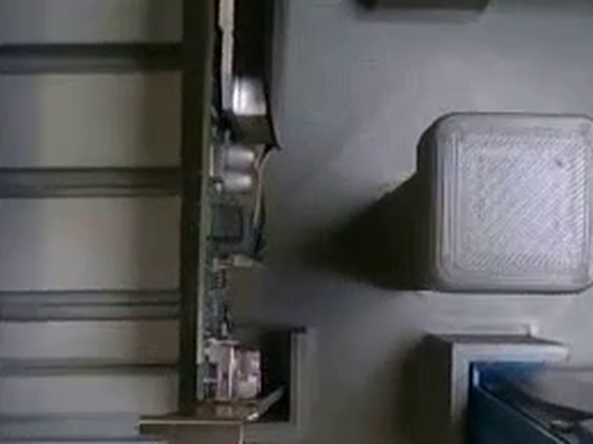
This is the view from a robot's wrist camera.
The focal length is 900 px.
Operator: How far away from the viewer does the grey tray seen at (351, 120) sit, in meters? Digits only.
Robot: 0.288
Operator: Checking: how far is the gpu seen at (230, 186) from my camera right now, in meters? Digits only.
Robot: 0.215
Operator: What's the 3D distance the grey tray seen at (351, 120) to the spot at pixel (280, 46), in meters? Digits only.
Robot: 0.066
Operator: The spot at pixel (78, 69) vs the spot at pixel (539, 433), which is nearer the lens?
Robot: spot at pixel (539, 433)
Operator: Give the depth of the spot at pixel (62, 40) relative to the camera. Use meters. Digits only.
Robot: 0.293
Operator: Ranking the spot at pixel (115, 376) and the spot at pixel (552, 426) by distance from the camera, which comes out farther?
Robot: spot at pixel (115, 376)
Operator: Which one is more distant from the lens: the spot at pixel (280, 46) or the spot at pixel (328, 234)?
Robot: spot at pixel (328, 234)
